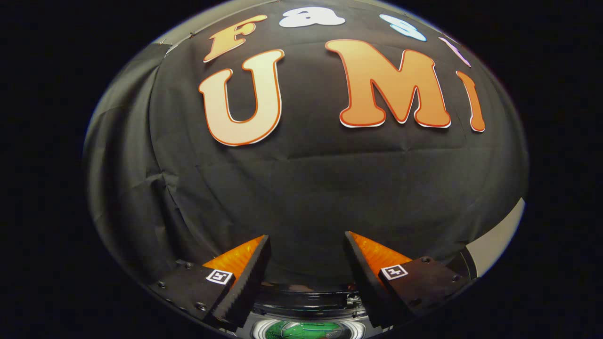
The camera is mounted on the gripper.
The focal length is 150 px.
Q: How far away does the spot at pixel (306, 230) sit from the point where this was shot in m?
A: 0.479 m.
Q: What's nearer the camera in this picture, the spot at pixel (283, 153) or the spot at pixel (330, 226)?
A: The spot at pixel (283, 153).
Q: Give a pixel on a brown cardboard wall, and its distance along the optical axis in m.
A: This image doesn't seem to have a brown cardboard wall in it.
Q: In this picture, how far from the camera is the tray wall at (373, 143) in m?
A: I can't find the tray wall in this picture.
